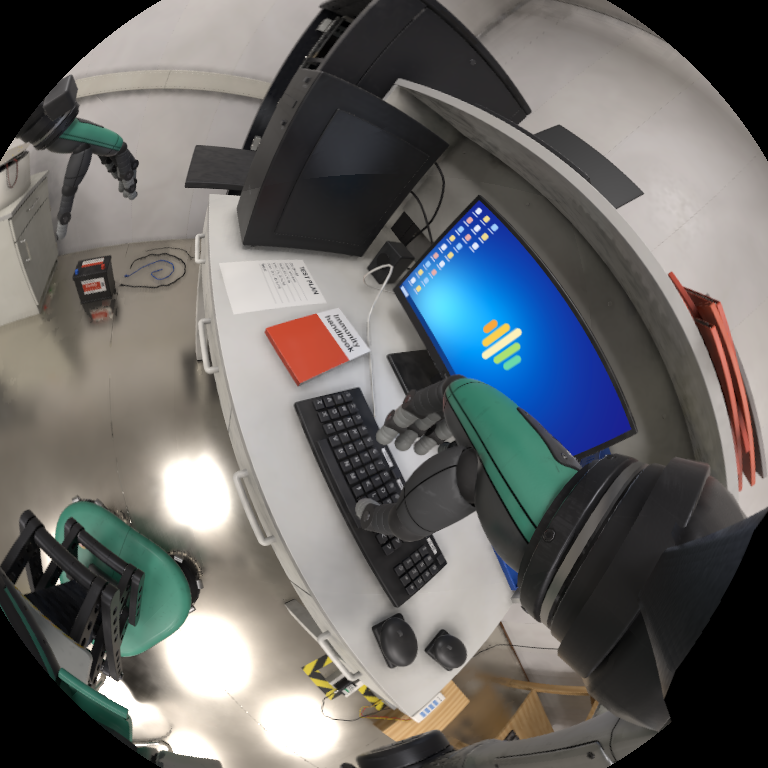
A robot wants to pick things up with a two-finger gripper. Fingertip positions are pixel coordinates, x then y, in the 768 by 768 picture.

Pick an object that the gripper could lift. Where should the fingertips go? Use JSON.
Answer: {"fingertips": [[430, 667], [455, 631]]}

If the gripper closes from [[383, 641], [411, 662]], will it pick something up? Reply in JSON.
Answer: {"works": false, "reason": "finger_hits_object"}

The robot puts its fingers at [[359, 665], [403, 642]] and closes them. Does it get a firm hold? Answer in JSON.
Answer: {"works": false, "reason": "finger_hits_object"}

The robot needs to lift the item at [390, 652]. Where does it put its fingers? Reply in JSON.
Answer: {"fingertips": [[371, 652], [412, 625]]}

